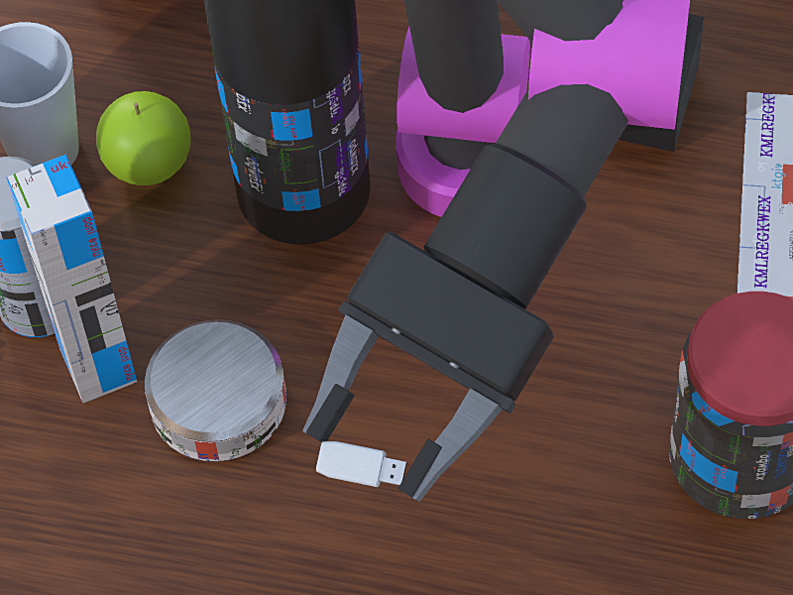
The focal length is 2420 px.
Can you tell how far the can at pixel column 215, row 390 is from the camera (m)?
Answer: 1.47
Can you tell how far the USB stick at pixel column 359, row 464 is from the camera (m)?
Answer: 1.21
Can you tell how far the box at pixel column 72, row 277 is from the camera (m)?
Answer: 1.39
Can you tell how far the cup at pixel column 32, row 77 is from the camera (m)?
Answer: 1.59
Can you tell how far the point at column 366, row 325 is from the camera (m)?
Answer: 1.22
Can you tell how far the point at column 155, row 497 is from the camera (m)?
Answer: 1.48
